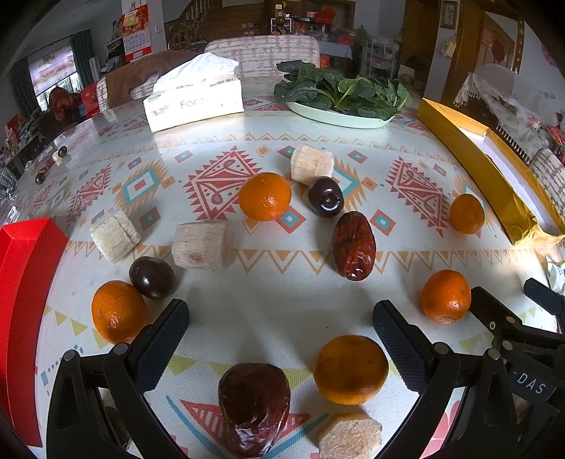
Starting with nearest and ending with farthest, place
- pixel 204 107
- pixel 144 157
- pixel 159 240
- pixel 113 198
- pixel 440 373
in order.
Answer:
pixel 440 373 → pixel 159 240 → pixel 113 198 → pixel 144 157 → pixel 204 107

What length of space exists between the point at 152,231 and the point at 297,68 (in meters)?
0.320

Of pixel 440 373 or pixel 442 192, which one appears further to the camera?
pixel 442 192

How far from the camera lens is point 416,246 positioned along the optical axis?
140mm

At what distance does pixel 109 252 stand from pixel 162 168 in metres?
0.119

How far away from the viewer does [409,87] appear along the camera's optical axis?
7.310 ft

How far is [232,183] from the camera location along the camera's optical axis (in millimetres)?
178

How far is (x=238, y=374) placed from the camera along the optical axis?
7.3cm

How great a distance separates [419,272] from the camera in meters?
0.128

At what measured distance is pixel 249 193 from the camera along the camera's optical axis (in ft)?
0.441

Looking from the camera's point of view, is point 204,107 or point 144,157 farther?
point 204,107

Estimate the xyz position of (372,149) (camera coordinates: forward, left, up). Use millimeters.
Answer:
(217, -103, 101)

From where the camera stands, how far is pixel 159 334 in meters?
0.075

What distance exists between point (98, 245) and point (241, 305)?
0.342ft

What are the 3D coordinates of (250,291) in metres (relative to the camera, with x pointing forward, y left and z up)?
(0.122, 0.018, -0.031)

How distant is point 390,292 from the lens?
12.0 cm

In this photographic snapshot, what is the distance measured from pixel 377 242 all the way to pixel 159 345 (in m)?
0.144

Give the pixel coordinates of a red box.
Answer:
(21, 282)

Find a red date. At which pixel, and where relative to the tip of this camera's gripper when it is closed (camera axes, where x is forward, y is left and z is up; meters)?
(254, 406), offset (-0.069, 0.010, -0.027)
